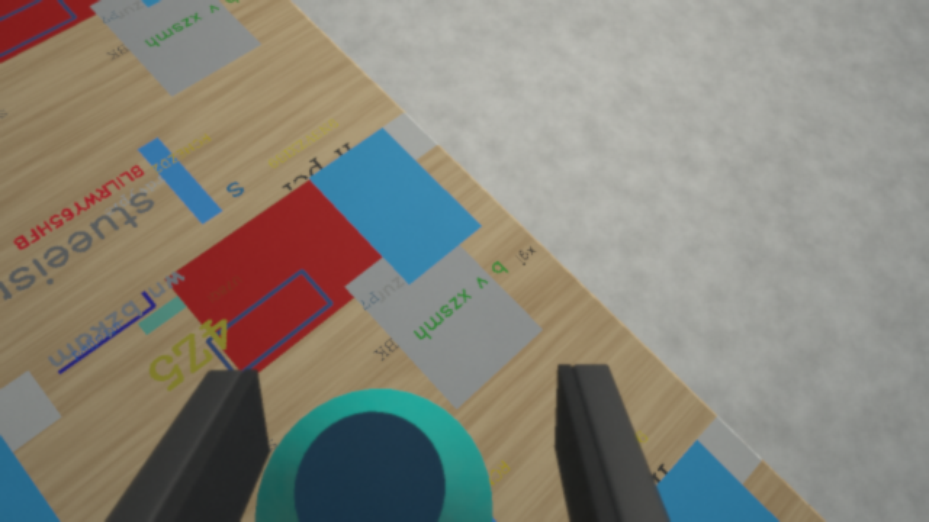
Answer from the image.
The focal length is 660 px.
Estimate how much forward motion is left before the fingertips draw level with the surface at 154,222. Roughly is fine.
9 inches
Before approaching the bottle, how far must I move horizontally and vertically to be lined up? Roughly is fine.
0 inches left / 1 inch down
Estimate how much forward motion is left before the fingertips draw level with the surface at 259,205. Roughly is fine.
10 inches
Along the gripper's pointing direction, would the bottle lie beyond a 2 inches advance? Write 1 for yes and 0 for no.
0
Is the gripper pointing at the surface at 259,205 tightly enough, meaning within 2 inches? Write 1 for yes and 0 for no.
0
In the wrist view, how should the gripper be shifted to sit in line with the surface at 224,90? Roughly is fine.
5 inches left / 1 inch up
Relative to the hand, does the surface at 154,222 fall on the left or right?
Left
